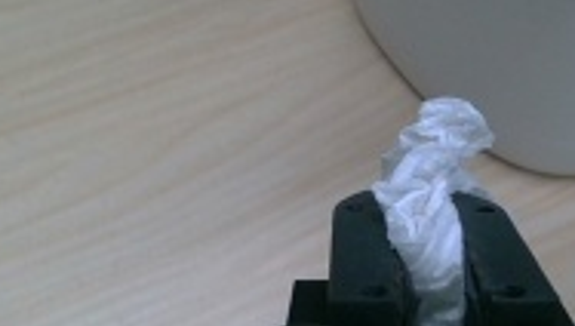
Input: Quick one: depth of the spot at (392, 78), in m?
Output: 0.300 m
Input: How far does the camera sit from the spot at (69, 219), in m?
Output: 0.258 m
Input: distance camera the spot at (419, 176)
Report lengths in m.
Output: 0.108 m
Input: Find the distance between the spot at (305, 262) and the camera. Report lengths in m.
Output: 0.239 m
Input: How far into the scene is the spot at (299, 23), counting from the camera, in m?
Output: 0.329 m
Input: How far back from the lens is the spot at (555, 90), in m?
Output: 0.226 m
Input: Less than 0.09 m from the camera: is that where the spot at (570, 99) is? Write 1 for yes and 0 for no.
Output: 0
